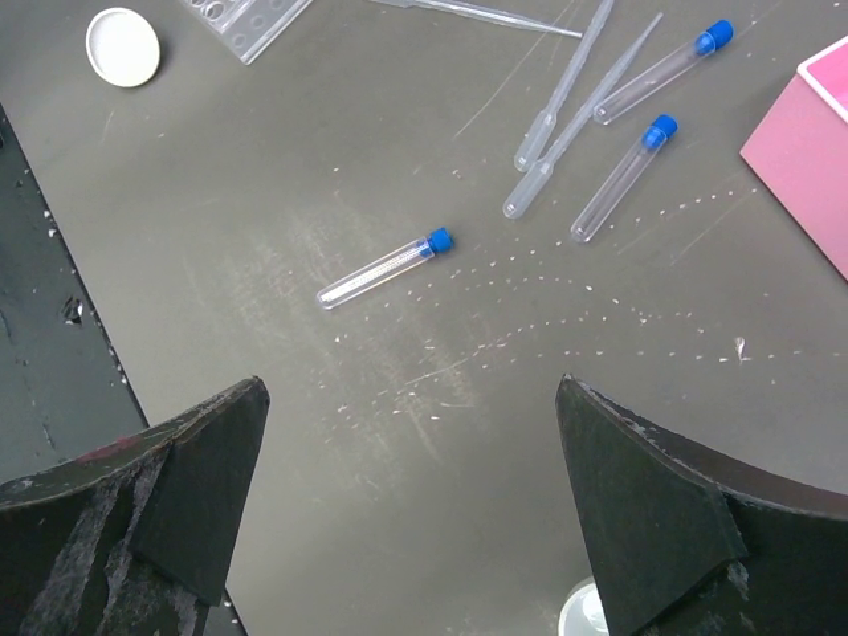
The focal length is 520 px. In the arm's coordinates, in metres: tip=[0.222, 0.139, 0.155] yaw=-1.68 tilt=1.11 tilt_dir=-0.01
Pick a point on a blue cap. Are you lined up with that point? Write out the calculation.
Blue cap: pixel (660, 131)
Where the gripper would land if lowered vertically: (464, 417)
Offset right in the image ≈ 0.113 m
Offset up in the image ≈ 0.155 m
Image right, in the arm's axes = (cos(yaw), sin(yaw)) = (cos(-1.68), sin(-1.68)) = (-0.109, -0.994)
Image up, in the arm's axes = (-sin(yaw), cos(yaw)) = (0.994, -0.109)
Move = offset right × image right + offset up × image up = 0.113 × (-0.109, -0.994) + 0.155 × (0.994, -0.109) = (0.142, -0.129) m
Target = tip + move = (0.222, 0.139) + (0.142, -0.129) = (0.364, 0.010) m
Distance to move = √(0.142² + (-0.129)²) = 0.192 m
Lined up (within 0.02 m)? 0.192 ≥ 0.02, so no
